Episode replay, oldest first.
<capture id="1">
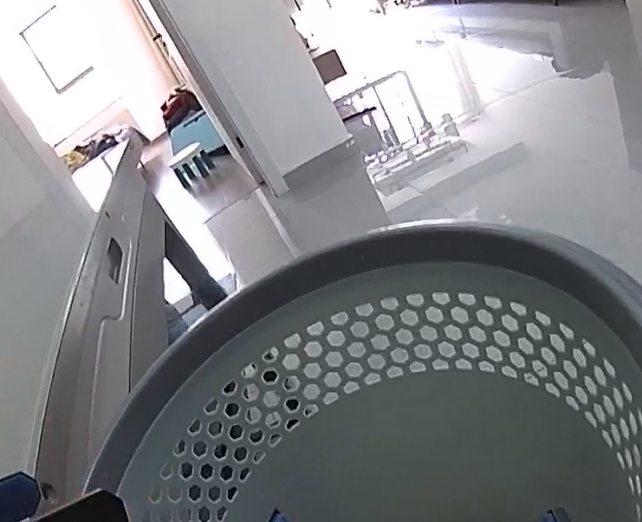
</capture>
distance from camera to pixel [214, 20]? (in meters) 2.12
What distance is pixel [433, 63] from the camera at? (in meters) 3.34
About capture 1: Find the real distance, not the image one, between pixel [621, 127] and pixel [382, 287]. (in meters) 1.87
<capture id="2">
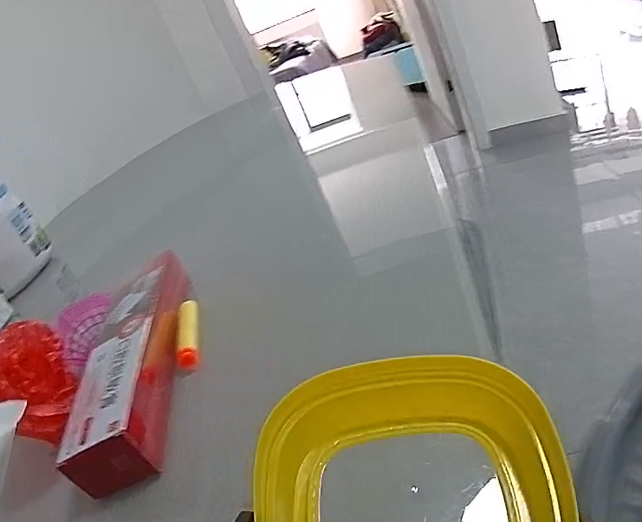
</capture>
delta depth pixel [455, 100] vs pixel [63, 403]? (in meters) 2.18
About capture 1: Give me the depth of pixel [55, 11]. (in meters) 5.05
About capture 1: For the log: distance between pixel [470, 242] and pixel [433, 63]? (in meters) 3.44
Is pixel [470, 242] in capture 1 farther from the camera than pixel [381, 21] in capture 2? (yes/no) No.
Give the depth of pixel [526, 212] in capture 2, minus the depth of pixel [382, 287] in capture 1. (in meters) 1.47
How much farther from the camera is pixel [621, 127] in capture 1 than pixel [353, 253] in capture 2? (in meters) 1.36
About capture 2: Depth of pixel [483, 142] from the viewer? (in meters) 2.32
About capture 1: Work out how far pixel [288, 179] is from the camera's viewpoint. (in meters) 2.53
